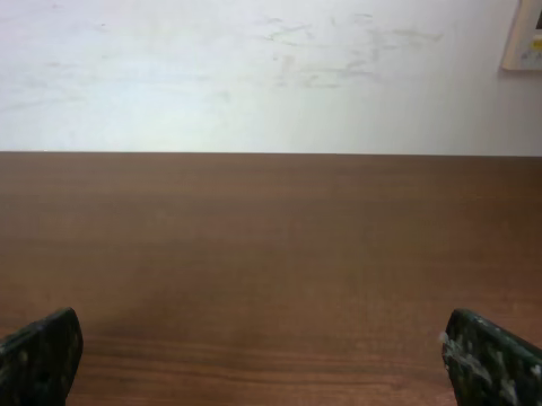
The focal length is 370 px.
What distance is the spot at pixel 322,309 from the camera at?
A: 32.7cm
B: 21.9cm
A
What distance is the spot at pixel 150,68 from the camera at?
A: 55.9cm
B: 104.6cm
A
What distance is the spot at pixel 535,53 from the camera at?
A: 86.0cm
B: 53.6cm
C: 137.9cm
B
What distance is the spot at pixel 54,340 from the camera at?
A: 17.6cm
B: 3.9cm
C: 1.8cm
D: 8.3cm
D
What distance is the spot at pixel 419,220 from the camera at?
A: 21.8cm
B: 45.2cm
B
What distance is the spot at pixel 487,324 from the camera at?
A: 8.3cm
B: 5.4cm
A
Depth estimate for the spot at pixel 66,342, please.
A: 32.0cm
B: 4.6cm
C: 8.7cm
D: 16.7cm
C
How far apart are the spot at pixel 535,53 and the spot at pixel 322,309 in real space, point to point?
A: 23.8cm
B: 107.2cm
C: 50.5cm
C
